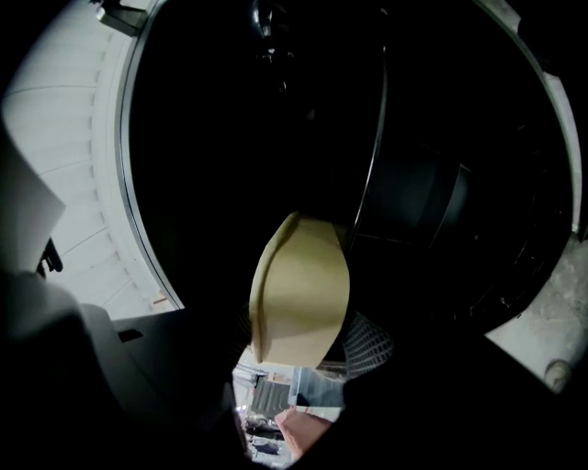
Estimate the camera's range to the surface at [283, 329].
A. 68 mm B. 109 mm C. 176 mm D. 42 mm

A

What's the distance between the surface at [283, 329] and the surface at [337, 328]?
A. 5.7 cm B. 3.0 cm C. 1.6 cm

B

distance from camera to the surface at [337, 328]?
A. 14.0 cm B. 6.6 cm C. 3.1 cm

B

